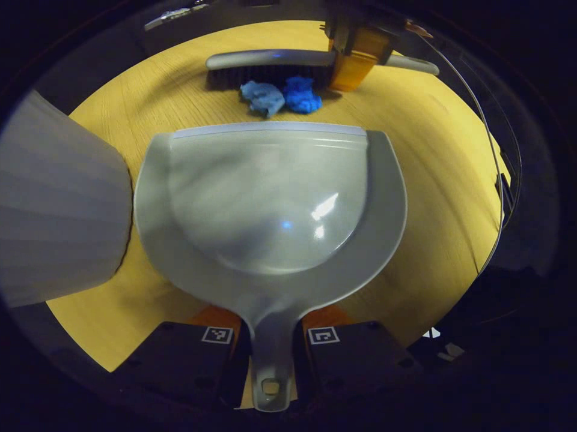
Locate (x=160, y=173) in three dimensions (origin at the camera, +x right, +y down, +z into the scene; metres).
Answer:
(-0.107, -0.042, 0.132)

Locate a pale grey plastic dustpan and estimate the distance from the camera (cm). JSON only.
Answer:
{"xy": [270, 204], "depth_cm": 14.8}

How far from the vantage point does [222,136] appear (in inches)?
5.61

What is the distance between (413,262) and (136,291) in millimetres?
294

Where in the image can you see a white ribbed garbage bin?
(56, 204)

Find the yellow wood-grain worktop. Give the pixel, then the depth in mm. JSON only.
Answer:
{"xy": [425, 180], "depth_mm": 179}

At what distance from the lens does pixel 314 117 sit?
177mm

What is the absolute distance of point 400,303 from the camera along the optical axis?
6.38 inches

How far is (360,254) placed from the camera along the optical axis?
0.135 m

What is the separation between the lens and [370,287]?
6.35 inches

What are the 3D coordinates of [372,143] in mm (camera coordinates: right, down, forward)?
(80, -77, 156)

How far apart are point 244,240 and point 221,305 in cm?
6.0

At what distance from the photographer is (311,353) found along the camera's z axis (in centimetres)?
6.0

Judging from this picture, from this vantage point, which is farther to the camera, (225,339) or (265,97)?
(265,97)

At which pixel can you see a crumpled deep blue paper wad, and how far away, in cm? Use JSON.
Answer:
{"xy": [302, 96], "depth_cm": 15.6}

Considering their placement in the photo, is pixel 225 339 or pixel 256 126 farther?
pixel 256 126

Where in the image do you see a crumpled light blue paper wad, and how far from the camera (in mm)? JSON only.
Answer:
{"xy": [262, 98], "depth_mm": 153}

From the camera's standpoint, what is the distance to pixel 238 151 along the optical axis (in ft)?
0.479

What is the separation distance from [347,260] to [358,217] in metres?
0.043

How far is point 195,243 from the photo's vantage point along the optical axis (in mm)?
140

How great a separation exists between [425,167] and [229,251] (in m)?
0.236

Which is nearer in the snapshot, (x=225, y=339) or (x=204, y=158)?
(x=225, y=339)
